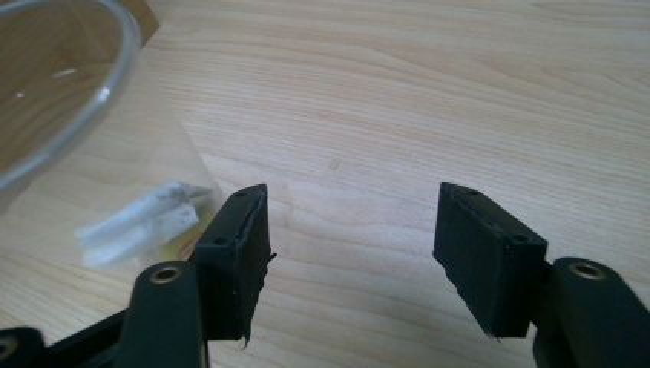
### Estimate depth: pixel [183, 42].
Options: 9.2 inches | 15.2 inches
9.2 inches

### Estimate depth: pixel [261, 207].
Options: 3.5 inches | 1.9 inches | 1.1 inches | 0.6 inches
3.5 inches

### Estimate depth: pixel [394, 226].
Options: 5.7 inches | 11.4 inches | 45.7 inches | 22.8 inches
5.7 inches

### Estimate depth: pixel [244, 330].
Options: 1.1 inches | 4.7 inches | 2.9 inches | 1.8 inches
2.9 inches

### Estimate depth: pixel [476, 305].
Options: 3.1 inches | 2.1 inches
3.1 inches

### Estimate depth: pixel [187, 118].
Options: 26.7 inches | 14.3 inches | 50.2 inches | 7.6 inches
7.6 inches

